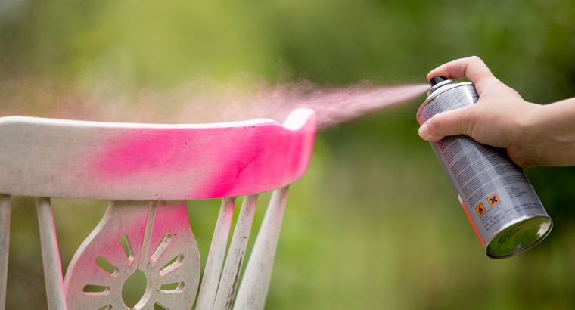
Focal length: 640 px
Operator: Is the camera closer to pixel x=230, y=132 than to the spray paint can @ x=486, y=179? Yes or no?
Robot: yes
Operator: Give me the range from the camera to pixel x=1, y=209.
Robot: ~45.4 cm
Operator: Give me the range from the camera to pixel x=73, y=147.
Robot: ~44.4 cm
Operator: From where this photo was taken, how far away is pixel x=461, y=115?
Robot: ~58.5 cm
Operator: distance from pixel x=73, y=147 to the spray paint can @ x=486, y=179?
Robot: ~35.7 cm
Operator: Roughly how far is pixel x=230, y=132 from pixel x=1, y=209 in the actual scene?
Robot: ~17.1 cm
